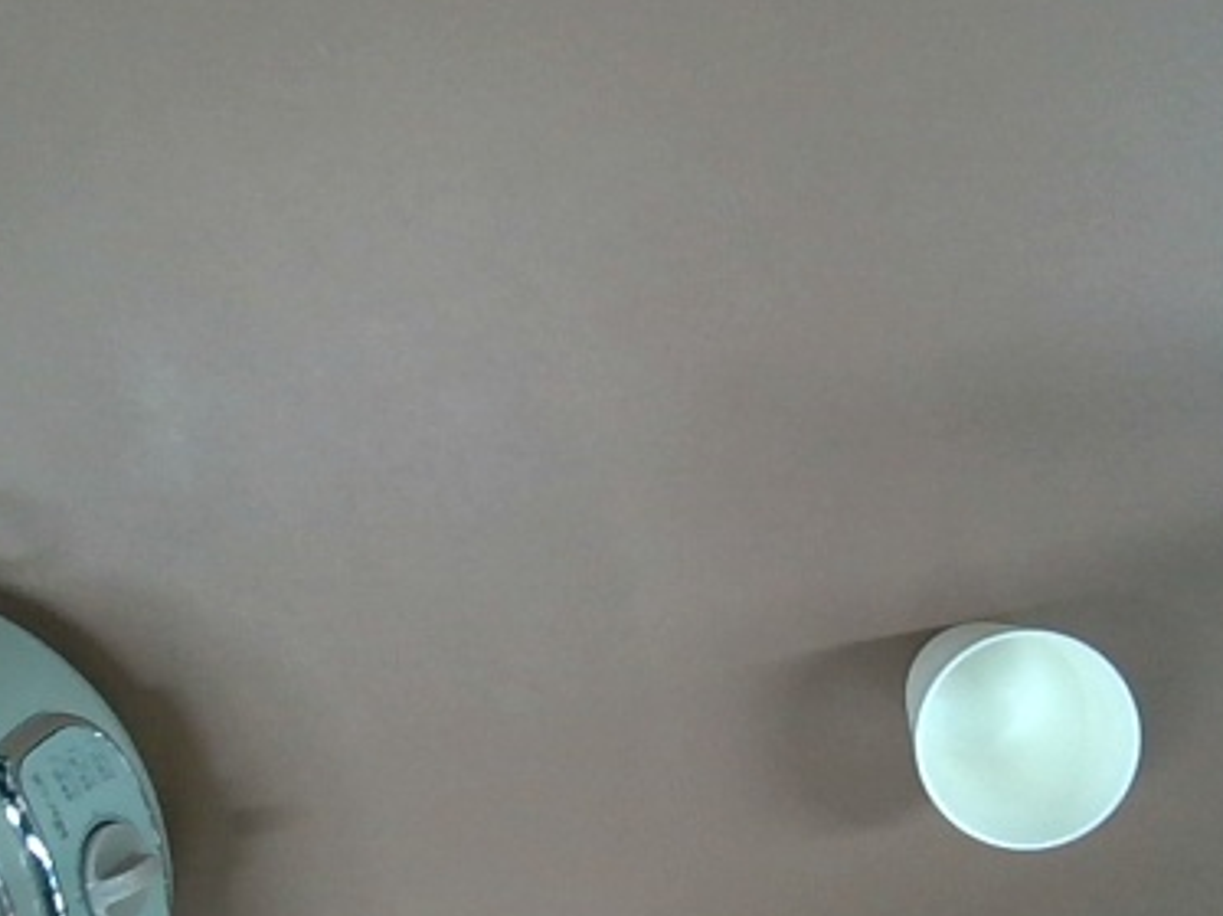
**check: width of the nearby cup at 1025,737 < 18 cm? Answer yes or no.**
yes

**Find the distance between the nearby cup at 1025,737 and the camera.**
~0.460 m

